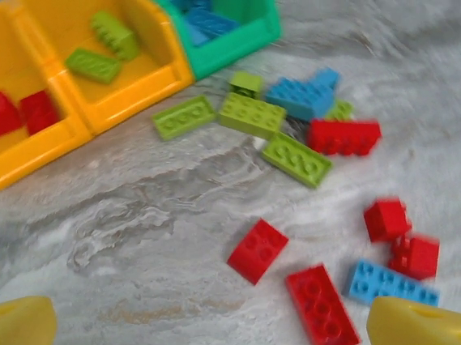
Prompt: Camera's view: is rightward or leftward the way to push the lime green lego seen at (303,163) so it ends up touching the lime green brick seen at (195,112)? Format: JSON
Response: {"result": "leftward"}

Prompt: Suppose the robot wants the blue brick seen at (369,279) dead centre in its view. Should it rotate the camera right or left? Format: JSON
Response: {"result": "right"}

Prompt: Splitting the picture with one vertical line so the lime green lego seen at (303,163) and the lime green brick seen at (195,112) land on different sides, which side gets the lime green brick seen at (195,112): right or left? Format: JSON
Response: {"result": "left"}

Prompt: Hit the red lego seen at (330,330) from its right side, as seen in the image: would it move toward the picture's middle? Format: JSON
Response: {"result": "yes"}

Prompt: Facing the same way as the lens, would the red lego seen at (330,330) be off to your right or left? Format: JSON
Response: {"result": "right"}

